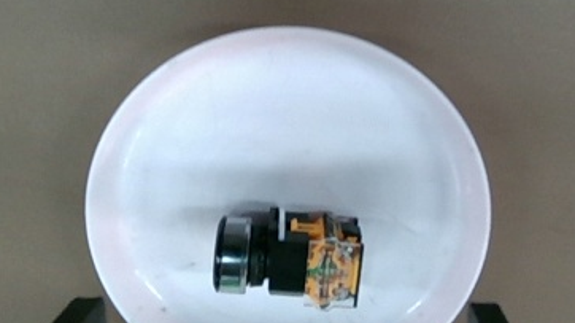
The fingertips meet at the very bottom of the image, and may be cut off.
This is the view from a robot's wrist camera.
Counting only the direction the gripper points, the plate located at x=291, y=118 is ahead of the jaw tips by 13 centimeters.
